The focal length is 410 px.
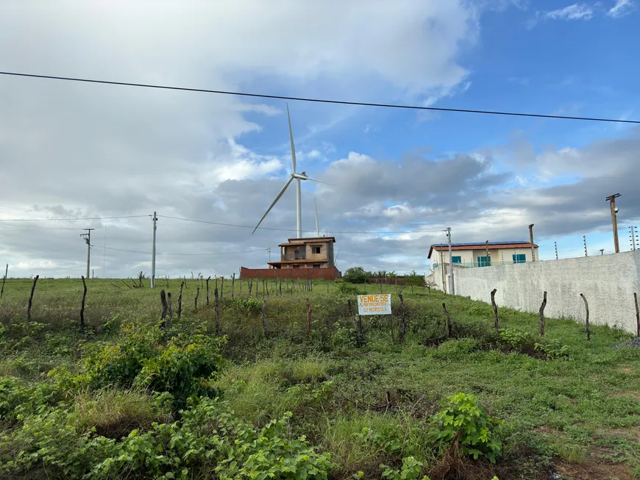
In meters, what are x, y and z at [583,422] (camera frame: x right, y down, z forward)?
(3.99, 2.76, 6.20)

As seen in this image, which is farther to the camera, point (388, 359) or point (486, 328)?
point (486, 328)

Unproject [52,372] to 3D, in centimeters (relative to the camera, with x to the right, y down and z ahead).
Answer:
(-401, 198, 614)

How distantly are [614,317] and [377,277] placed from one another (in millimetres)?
29881

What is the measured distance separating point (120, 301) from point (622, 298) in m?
20.0

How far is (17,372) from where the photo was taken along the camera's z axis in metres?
8.42

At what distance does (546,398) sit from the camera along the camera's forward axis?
281 inches

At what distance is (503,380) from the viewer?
29.0 feet

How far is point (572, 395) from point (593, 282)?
893 centimetres

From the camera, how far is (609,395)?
755cm

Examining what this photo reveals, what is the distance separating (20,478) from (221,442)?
5.42 feet

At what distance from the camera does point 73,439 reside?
396 cm

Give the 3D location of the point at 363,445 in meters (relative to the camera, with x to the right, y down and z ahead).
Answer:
(0.46, 2.22, 4.42)

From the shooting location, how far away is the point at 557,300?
1736 centimetres

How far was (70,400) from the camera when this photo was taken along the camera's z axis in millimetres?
5387

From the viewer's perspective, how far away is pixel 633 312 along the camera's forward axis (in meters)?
12.6

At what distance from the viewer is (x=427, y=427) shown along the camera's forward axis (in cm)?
489

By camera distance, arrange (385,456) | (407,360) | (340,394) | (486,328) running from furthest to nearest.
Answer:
(486,328) → (407,360) → (340,394) → (385,456)

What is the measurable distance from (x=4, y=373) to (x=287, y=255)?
4070 centimetres

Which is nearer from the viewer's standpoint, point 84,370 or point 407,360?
point 84,370

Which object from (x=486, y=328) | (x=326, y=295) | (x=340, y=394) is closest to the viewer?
(x=340, y=394)

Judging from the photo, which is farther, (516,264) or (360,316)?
(516,264)

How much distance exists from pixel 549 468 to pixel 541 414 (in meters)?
2.16
